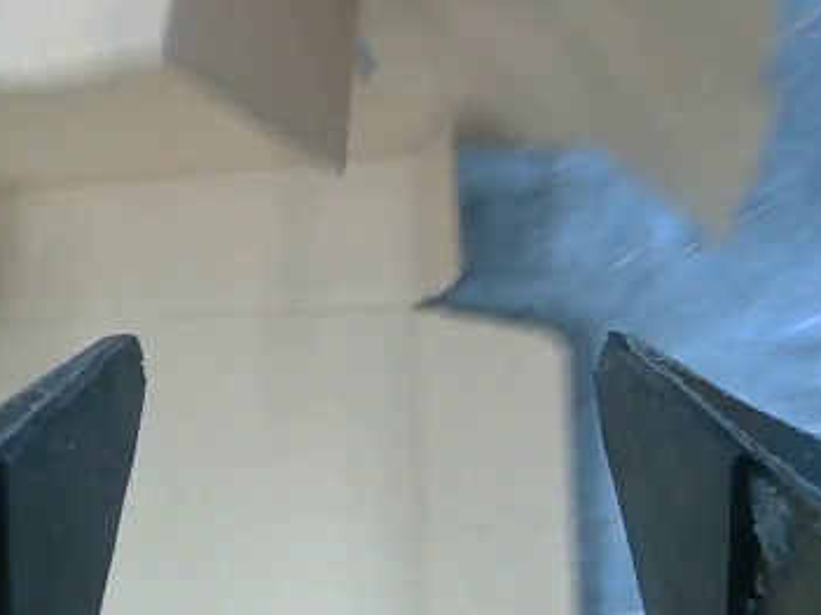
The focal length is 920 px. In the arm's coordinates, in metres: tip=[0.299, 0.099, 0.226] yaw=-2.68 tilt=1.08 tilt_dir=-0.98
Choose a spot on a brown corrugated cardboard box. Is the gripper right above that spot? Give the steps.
Brown corrugated cardboard box: at (80, 50)
Spot straight below the gripper: (496, 386)
Offset right in the picture ≈ -0.060 m
Offset up in the picture ≈ 0.061 m
Picture right, in the arm's axes = (cos(yaw), sin(yaw)) = (cos(-2.68), sin(-2.68)) = (-0.895, -0.445)
Picture up, in the arm's axes = (-sin(yaw), cos(yaw)) = (0.445, -0.895)
Move = offset right × picture right + offset up × picture up = -0.060 × (-0.895, -0.445) + 0.061 × (0.445, -0.895) = (0.081, -0.028) m
Goal = tip + move = (0.299, 0.099) + (0.081, -0.028) = (0.380, 0.071) m
Length of the move = √(0.081² + (-0.028)²) = 0.086 m
Lined up (within 0.02 m)? 0.086 ≥ 0.02, so no
